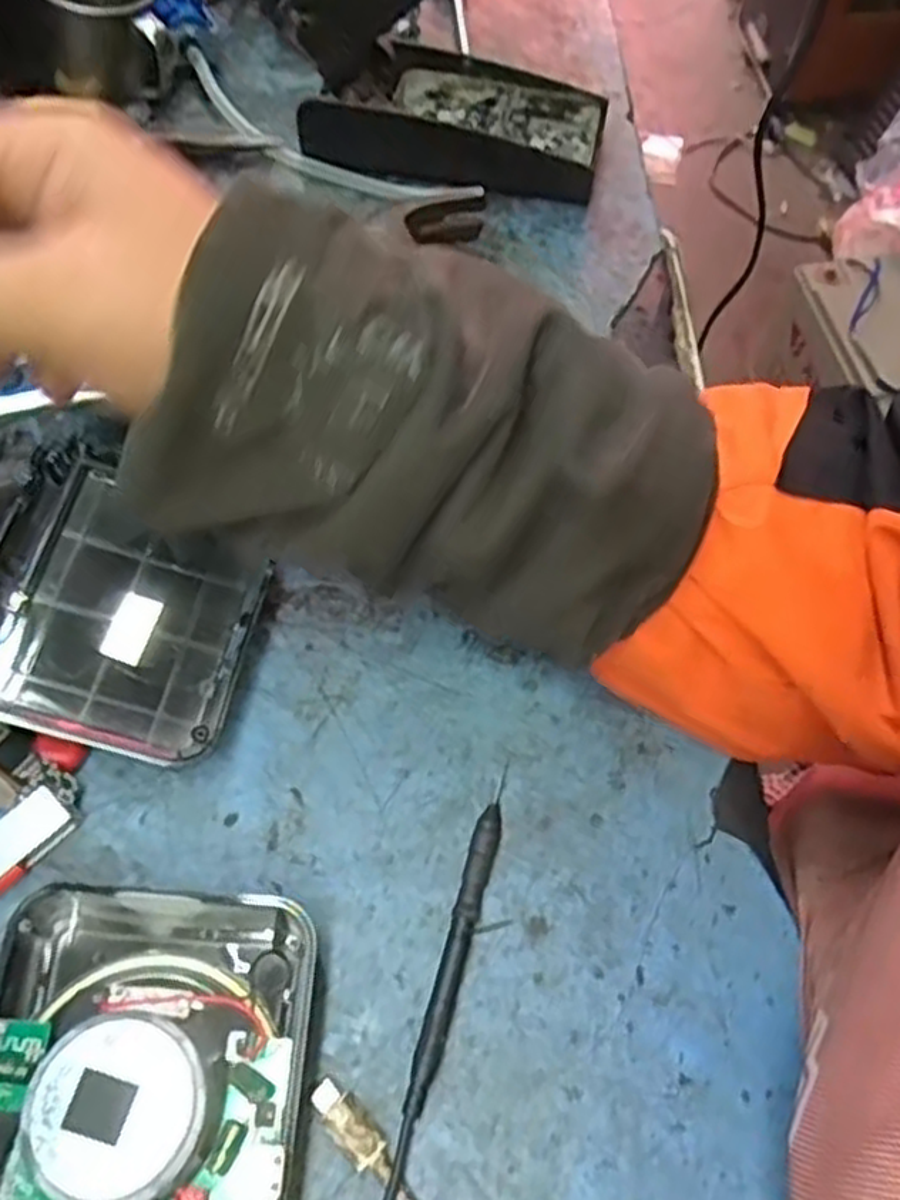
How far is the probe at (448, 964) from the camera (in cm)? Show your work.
Edges: (505, 767), (412, 1122)
Physical size ≈ 12.3 cm
Size in pixels = √((505 - 412)² + (1122 - 767)²) = 367 px
Focal length ≈ 920 px
Depth = focal length · physical size / size in pixels = 920 · 12.3 / 367 = 30.8 cm
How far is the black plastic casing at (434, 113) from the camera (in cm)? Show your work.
Edges: (301, 103), (597, 159)
Physical size ≈ 16.6 cm
Size in pixels = √((597 - 301)² + (159 - 103)²) = 301 px
Depth = focal length · physical size / size in pixels = 920 · 16.6 / 301 = 50.7 cm
